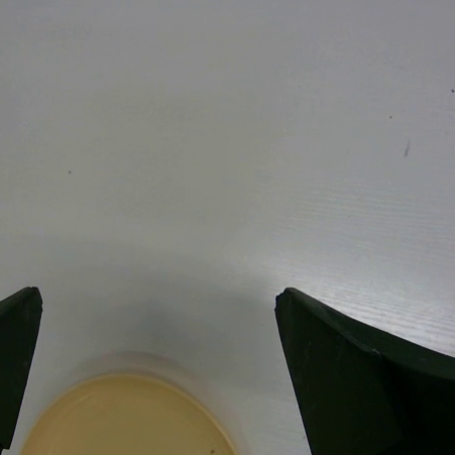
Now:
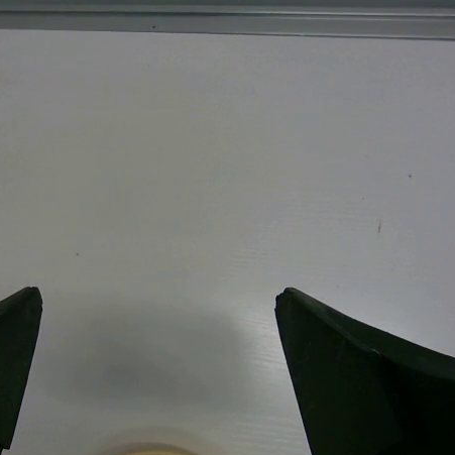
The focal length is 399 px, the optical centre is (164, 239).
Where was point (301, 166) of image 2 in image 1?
[320, 80]
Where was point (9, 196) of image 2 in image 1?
[5, 111]
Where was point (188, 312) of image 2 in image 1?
[180, 237]
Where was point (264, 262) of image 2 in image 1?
[268, 187]
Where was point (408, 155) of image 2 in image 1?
[453, 66]
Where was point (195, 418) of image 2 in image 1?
[179, 347]
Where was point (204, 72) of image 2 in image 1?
out of view
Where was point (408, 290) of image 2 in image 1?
[433, 223]
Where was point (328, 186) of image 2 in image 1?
[350, 102]
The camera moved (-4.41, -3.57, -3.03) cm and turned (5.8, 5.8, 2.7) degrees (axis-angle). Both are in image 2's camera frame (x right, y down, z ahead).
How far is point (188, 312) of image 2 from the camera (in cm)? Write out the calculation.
Match in image 1: (180, 237)
Lens distortion: small
Corrected for the turn = (180, 237) rotated by (-5.8, -5.8, -2.7) degrees = (140, 278)
Shift in x = 140 - 188 = -48 px
Pixels from centre = 140 - 164 = -24 px
Depth = (focal length * move right - pixels from centre * move ahead) / shift = (399 * (-4.41) - (-24) * (-3.03)) / (-48) = (-1759.59 - 72.72) / (-48) = -1832.31 / (-48) = 38.2 cm
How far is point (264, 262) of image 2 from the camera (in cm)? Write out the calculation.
Match in image 1: (268, 187)
Lens distortion: small
Corrected for the turn = (268, 187) rotated by (-5.8, -5.8, -2.7) degrees = (224, 225)
Shift in x = 224 - 264 = -40 px
Pixels from centre = 224 - 164 = 60 px
Depth = (focal length * move right - pixels from centre * move ahead) / shift = (399 * (-4.41) - 60 * (-3.03)) / (-40) = (-1759.59 - (-181.8)) / (-40) = -1577.79 / (-40) = 39.4 cm
